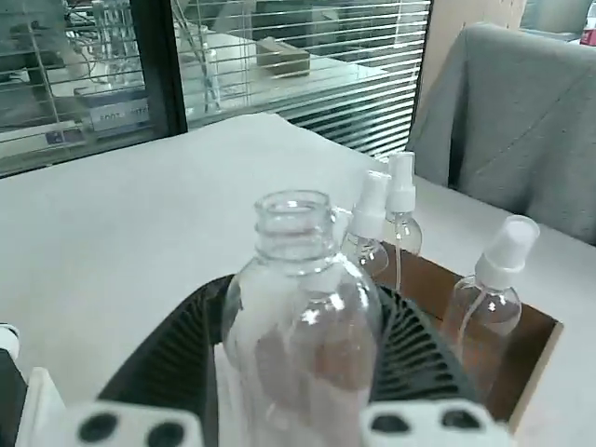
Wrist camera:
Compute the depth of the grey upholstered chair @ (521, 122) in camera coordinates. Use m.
~0.525 m
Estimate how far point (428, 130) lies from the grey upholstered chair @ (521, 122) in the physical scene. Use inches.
~5.3 in
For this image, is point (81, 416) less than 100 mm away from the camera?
Yep
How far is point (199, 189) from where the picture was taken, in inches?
~23.5 in
